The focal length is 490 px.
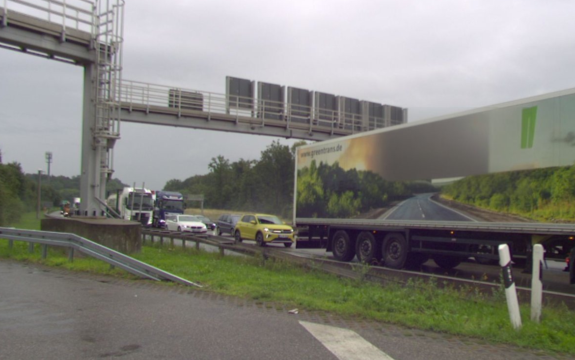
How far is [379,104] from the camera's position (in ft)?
105

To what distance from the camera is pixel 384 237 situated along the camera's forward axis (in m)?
14.8

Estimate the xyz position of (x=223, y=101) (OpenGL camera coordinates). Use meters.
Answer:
(-3.18, 3.86, -25.22)

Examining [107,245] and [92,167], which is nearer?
[107,245]

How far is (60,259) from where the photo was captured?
13.0 m

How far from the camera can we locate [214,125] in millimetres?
25191

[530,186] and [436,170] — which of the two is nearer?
[530,186]

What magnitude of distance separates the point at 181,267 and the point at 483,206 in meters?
7.16

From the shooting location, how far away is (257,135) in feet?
86.7

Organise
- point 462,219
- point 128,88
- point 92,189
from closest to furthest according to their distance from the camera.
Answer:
point 462,219 < point 92,189 < point 128,88

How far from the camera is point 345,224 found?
1570cm

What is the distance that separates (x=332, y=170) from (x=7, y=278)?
32.4ft

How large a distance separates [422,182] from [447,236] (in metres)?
1.51

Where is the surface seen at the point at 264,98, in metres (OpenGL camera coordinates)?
(-1.24, 4.46, -27.82)

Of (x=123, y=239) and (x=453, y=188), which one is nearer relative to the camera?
(x=453, y=188)

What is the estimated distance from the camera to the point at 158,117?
23.8 metres

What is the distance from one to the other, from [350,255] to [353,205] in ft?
5.12

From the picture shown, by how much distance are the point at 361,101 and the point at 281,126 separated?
6.79 meters

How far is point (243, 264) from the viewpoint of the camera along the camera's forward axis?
41.7 feet

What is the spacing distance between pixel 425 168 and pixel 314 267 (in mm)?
4372

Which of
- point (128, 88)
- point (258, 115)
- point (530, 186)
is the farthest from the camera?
point (258, 115)

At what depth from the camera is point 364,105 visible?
31.2 m

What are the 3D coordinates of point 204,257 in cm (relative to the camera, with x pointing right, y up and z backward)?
(-239, -220, -1432)
